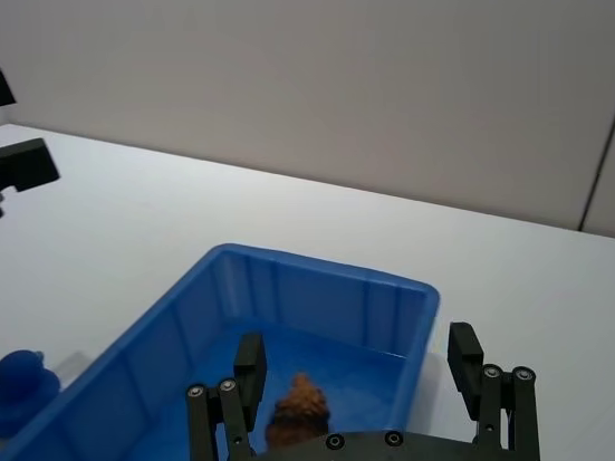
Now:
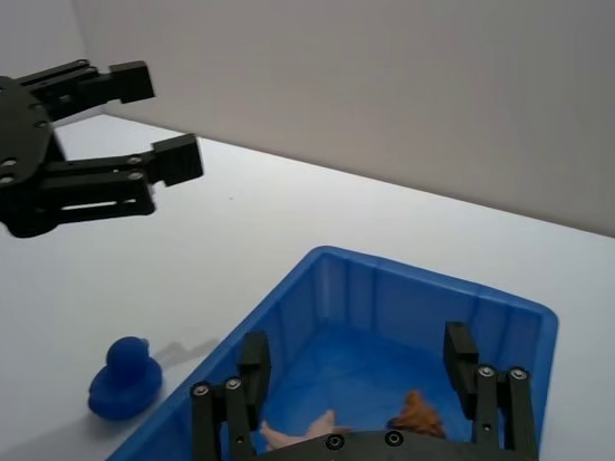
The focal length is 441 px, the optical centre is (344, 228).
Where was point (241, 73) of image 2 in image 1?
[148, 74]
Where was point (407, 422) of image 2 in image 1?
[290, 402]
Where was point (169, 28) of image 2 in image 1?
[67, 29]
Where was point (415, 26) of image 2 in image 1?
[315, 24]
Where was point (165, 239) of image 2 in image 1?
[71, 248]
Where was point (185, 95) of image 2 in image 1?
[93, 99]
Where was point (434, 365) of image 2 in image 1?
[338, 350]
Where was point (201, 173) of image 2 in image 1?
[57, 177]
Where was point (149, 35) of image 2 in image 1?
[46, 36]
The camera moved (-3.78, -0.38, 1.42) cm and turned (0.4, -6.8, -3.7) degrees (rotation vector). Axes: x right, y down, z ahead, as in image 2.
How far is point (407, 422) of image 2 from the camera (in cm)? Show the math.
Match in image 1: (290, 402)
Lens distortion: small
Corrected for the turn = (290, 402) rotated by (-0.4, 6.8, 3.7) degrees = (331, 402)
Disparity in x = 331 - 407 = -76 px
Pixels from centre = 331 - 344 = -13 px
Depth = (focal length * move right - pixels from centre * move ahead) / disparity = (441 * (-3.78) - (-13) * 1.42) / (-76) = (-1666.98 - (-18.46)) / (-76) = -1648.52 / (-76) = 21.7 cm
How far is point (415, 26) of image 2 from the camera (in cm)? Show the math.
Match in image 1: (315, 24)
Lens distortion: small
Corrected for the turn = (315, 24) rotated by (-0.4, 6.8, 3.7) degrees = (380, 28)
Disparity in x = 380 - 415 = -35 px
Pixels from centre = 380 - 344 = 36 px
Depth = (focal length * move right - pixels from centre * move ahead) / disparity = (441 * (-3.78) - 36 * 1.42) / (-35) = (-1666.98 - 51.12) / (-35) = -1718.1 / (-35) = 49.1 cm
